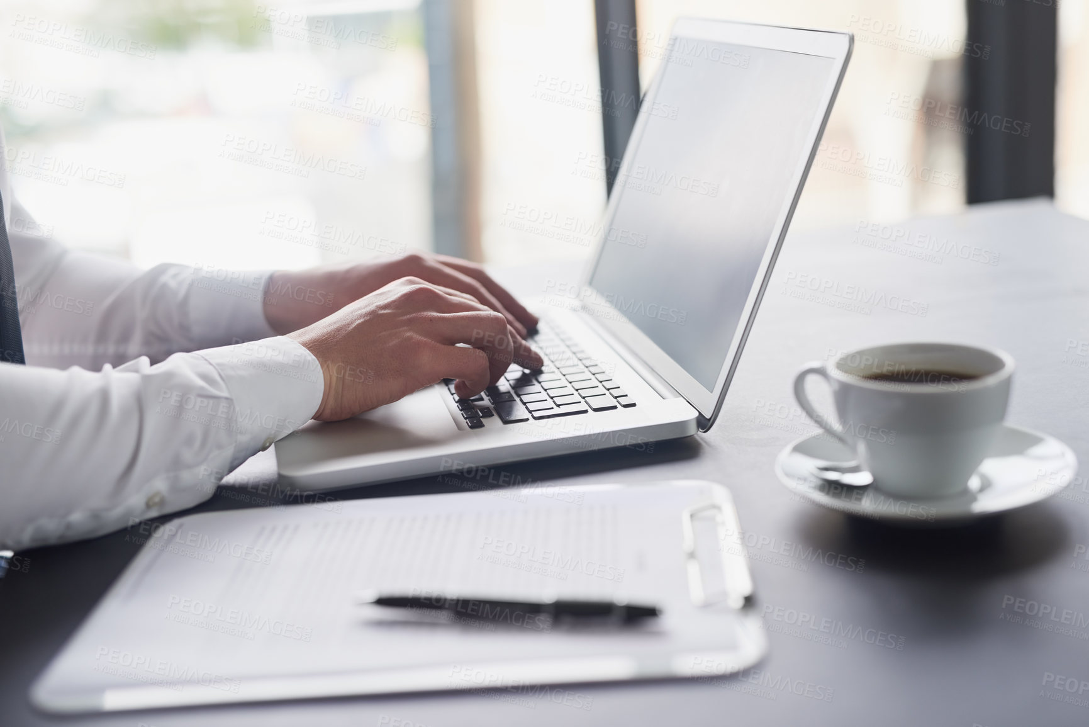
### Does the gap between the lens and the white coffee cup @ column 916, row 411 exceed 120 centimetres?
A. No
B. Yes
A. No

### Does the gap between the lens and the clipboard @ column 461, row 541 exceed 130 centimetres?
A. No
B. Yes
A. No

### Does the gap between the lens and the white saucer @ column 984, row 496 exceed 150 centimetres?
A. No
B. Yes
A. No

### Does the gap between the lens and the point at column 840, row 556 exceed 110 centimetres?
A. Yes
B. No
B. No

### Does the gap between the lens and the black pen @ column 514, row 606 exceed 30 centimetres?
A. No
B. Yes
B. Yes

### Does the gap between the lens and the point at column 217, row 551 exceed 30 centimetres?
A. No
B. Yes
B. Yes

